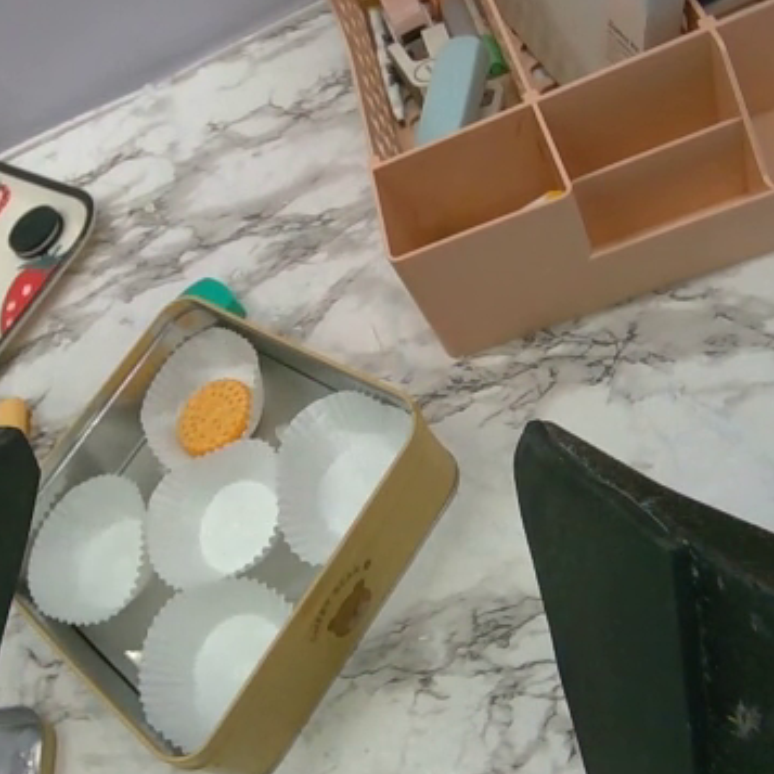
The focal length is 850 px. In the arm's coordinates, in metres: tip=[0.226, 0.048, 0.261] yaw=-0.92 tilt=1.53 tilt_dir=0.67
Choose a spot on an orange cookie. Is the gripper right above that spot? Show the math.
Orange cookie: pixel (213, 421)
Going straight down, the gripper lands at: (572, 738)
Error right in the picture ≈ -0.156 m
Error up in the picture ≈ 0.174 m
Picture right, in the arm's axes = (cos(yaw), sin(yaw)) = (cos(-0.92), sin(-0.92)) = (0.606, -0.796)
Picture up, in the arm's axes = (-sin(yaw), cos(yaw)) = (0.796, 0.606)
Move = error right × picture right + error up × picture up = -0.156 × (0.606, -0.796) + 0.174 × (0.796, 0.606) = (0.044, 0.230) m
Goal = tip + move = (0.226, 0.048) + (0.044, 0.230) = (0.270, 0.278) m
Length of the move = √(0.044² + 0.230²) = 0.234 m
Lined up (within 0.02 m)? 0.234 ≥ 0.02, so no
